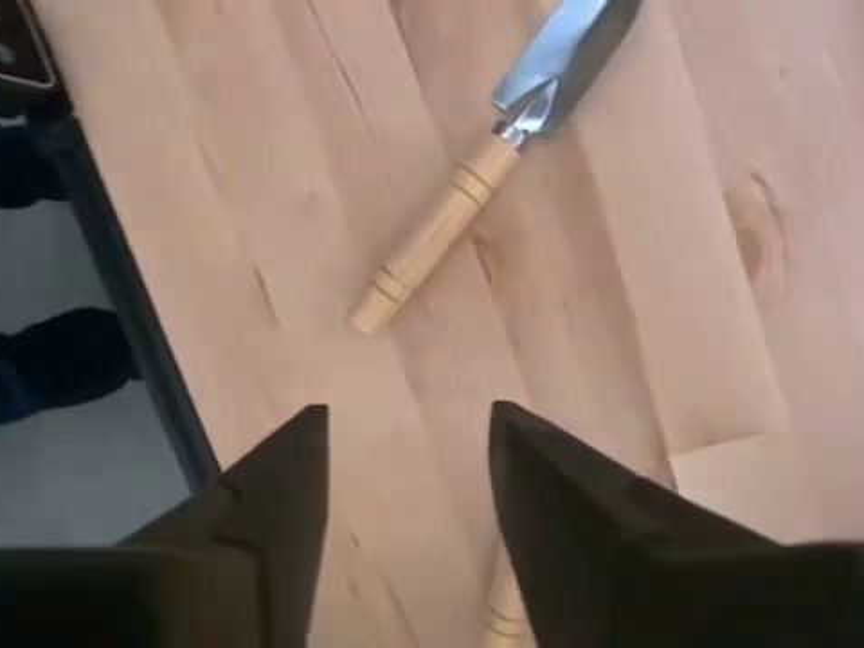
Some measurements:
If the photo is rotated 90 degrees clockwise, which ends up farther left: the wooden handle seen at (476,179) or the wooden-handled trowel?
The wooden handle
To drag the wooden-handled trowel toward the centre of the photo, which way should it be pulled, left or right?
Left
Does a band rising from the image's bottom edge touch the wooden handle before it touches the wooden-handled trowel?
Yes
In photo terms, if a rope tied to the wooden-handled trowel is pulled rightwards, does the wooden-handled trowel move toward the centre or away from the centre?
Away from the centre
